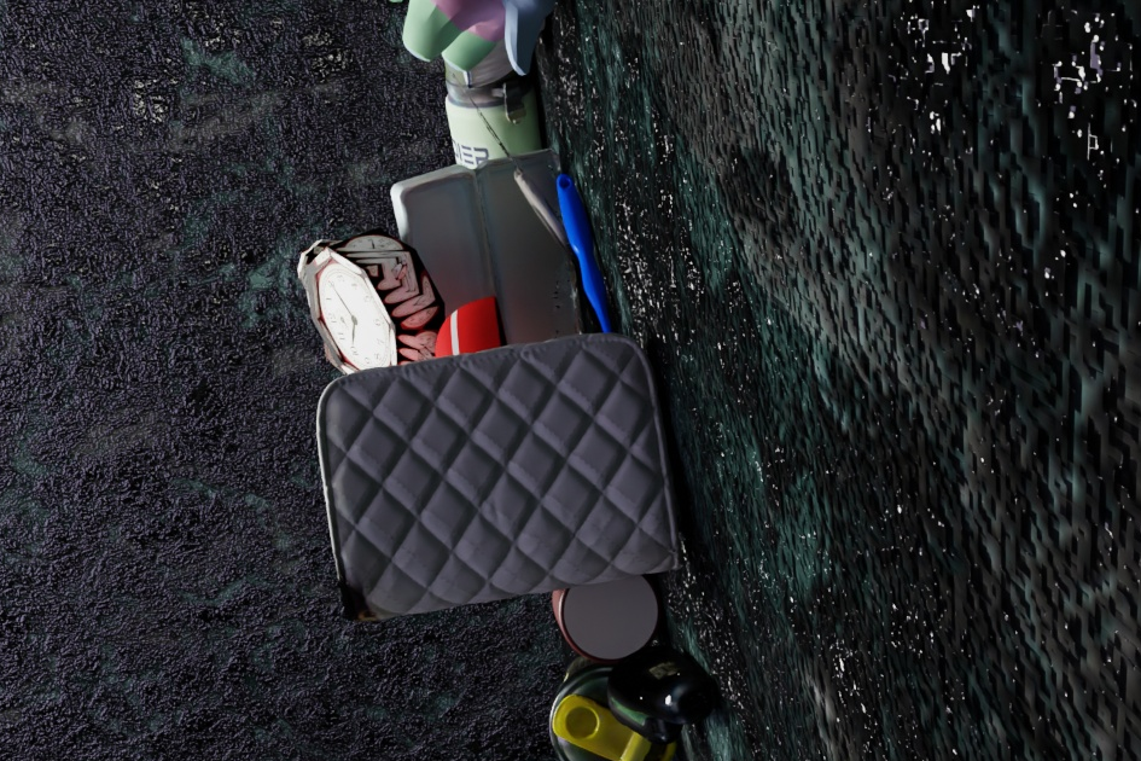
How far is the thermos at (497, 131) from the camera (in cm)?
95.2
